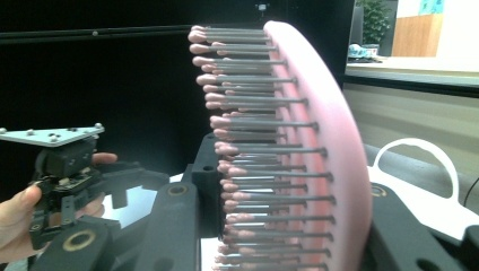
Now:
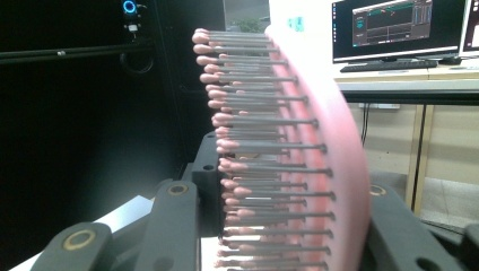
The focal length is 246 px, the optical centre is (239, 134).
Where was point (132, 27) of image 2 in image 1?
[262, 6]
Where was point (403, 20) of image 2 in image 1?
out of view
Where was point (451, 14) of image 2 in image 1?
out of view
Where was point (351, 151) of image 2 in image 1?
on the gripper
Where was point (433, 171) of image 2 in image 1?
out of view
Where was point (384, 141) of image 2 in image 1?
out of view
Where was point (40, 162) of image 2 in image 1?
[180, 112]
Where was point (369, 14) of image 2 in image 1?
out of view
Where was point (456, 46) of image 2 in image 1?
out of view
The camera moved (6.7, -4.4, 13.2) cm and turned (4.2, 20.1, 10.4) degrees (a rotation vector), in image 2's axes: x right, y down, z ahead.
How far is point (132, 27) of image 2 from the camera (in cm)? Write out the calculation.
In image 1: (262, 6)
Lens distortion: small
With the camera's turn undone = (262, 6) rotated by (-4.2, -20.1, -10.4) degrees = (153, 29)
Shift in x = 153 - 132 = 21 px
Pixels from centre = 153 - 239 = -86 px
Depth = (focal length * move right - pixels from centre * move ahead) / shift = (246 * 6.7 - (-86) * 13.2) / 21 = (1648.2 - (-1135.2)) / 21 = 2783.4 / 21 = 132.5 cm
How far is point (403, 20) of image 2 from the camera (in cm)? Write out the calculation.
In image 1: out of view, so can't triangulate
Depth by eye: about 126.2 cm
